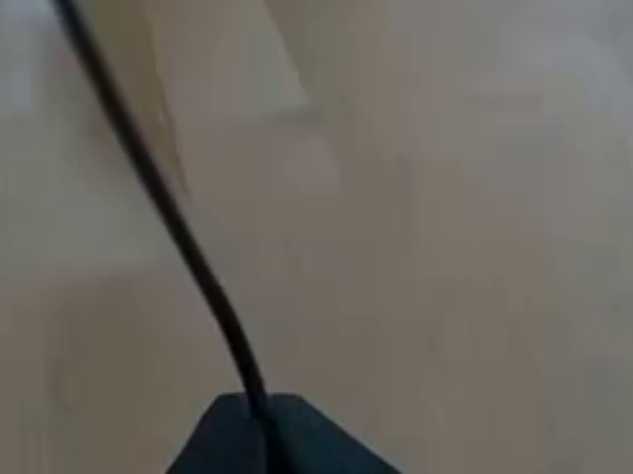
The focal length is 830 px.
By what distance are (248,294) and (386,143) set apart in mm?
67

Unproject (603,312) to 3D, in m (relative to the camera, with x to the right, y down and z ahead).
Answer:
(0.063, 0.017, 0.198)

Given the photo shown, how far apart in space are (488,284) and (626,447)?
50mm

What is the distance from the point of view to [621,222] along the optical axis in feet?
0.71

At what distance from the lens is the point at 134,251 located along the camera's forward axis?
0.737 ft

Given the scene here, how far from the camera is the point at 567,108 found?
0.25m

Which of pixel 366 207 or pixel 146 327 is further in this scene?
pixel 366 207

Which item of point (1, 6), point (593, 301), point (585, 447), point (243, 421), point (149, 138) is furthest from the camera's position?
point (1, 6)

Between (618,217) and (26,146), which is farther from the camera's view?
(26,146)

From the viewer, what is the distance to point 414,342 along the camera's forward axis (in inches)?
7.69

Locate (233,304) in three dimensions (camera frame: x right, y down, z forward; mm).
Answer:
(-21, 17, 208)

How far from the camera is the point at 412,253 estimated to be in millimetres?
215

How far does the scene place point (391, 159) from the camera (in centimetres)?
24.2

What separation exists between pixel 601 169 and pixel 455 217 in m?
0.04

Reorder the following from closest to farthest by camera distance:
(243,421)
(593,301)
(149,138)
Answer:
1. (243,421)
2. (593,301)
3. (149,138)

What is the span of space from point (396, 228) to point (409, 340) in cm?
3.8

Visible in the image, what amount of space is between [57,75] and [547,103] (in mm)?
166

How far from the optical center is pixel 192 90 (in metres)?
0.28

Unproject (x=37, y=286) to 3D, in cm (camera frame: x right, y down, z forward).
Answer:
(-7.7, 1.3, 21.8)

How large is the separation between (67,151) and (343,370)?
0.12 meters

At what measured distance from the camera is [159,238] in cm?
22.7

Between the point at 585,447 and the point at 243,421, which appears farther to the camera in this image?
the point at 585,447

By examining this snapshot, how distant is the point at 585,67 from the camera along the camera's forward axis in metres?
0.27
